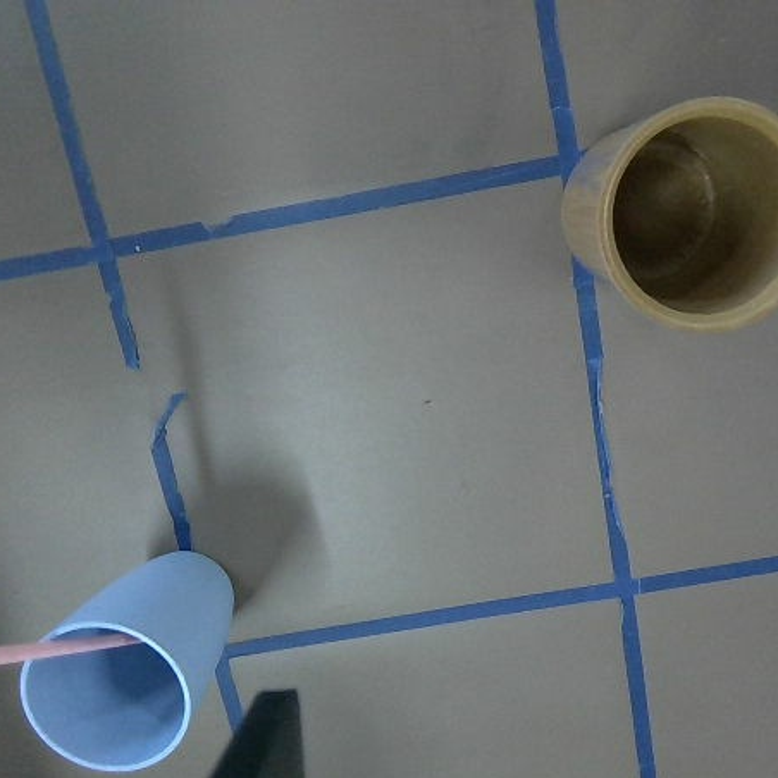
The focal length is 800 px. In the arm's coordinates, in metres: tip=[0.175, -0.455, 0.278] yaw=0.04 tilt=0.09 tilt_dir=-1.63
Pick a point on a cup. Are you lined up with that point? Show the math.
Cup: pixel (692, 207)
Spot straight below the gripper: (507, 417)
Gap right in the image ≈ 0.092 m
Gap up in the image ≈ 0.108 m
Image right, in the arm's axes = (cos(yaw), sin(yaw)) = (cos(0.04), sin(0.04)) = (0.999, 0.040)
Image up, in the arm's axes = (-sin(yaw), cos(yaw)) = (-0.040, 0.999)
Move = gap right · image right + gap up · image up = 0.092 · (0.999, 0.040) + 0.108 · (-0.040, 0.999) = (0.088, 0.112) m
Target = tip + move = (0.175, -0.455) + (0.088, 0.112) = (0.263, -0.343) m
Length of the move = √(0.088² + 0.112²) = 0.142 m
Lined up (within 0.02 m)? 0.142 ≥ 0.02, so no
